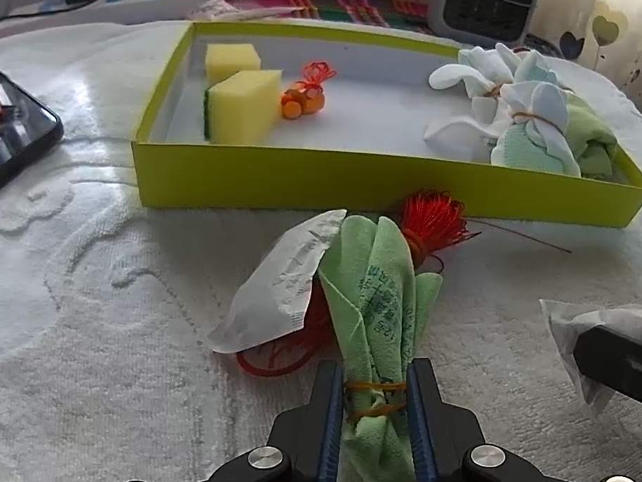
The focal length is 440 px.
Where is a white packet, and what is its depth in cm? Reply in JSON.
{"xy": [267, 307], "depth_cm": 12.5}
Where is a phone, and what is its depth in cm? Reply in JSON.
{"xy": [3, 131], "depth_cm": 17.6}
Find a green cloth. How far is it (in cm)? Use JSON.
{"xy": [378, 298], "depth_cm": 13.0}
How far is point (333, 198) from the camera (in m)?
0.19
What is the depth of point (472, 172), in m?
0.19
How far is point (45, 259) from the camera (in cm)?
15.1
